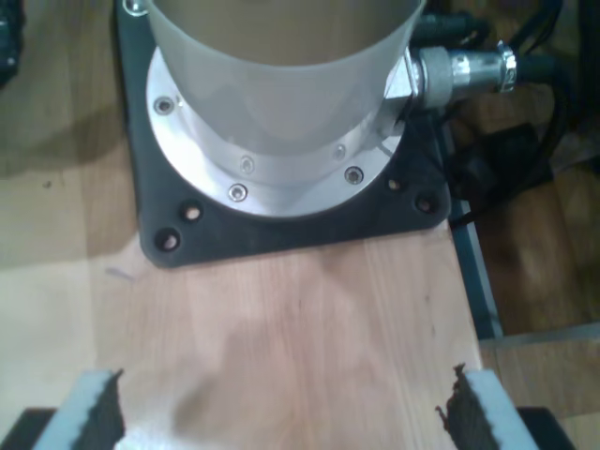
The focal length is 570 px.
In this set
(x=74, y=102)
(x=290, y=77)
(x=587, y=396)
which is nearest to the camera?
(x=290, y=77)

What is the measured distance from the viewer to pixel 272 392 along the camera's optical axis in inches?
9.90

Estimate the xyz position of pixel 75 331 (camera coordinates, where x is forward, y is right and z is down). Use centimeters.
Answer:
(25.2, -9.9, 4.5)

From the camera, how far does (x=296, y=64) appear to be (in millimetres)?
157

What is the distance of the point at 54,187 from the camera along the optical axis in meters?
0.267

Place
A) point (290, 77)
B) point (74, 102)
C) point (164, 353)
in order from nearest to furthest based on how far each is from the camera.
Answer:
point (290, 77) < point (164, 353) < point (74, 102)

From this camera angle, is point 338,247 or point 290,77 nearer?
point 290,77

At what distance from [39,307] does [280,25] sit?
0.179m

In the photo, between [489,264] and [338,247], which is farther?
[489,264]

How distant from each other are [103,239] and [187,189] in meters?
0.044

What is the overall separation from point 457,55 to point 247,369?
162 mm

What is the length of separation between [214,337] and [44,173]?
110 mm

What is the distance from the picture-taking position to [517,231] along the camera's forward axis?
0.992 m

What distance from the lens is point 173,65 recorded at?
7.43 inches

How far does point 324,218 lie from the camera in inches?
10.43

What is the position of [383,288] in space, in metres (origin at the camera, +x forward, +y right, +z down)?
(0.265, 0.038, 0.027)

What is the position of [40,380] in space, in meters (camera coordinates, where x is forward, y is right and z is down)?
(0.247, -0.112, 0.065)

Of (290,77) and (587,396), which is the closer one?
(290,77)

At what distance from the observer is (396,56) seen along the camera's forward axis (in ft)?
0.612

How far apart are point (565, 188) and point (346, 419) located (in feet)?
2.938

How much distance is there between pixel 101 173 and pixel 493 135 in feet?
2.911

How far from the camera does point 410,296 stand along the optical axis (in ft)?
0.867

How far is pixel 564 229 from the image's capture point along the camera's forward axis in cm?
99.7
